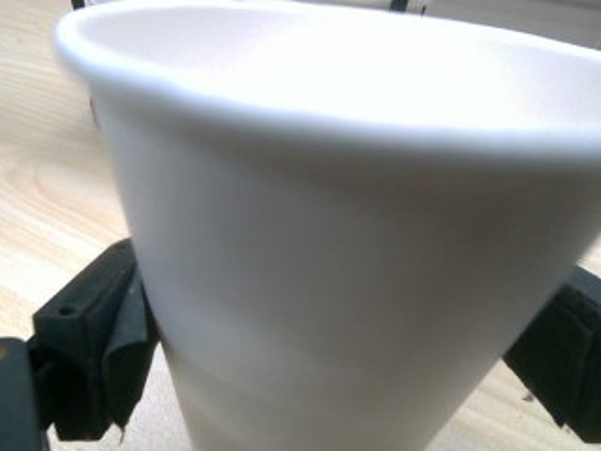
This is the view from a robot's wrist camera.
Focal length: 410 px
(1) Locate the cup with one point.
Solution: (374, 217)
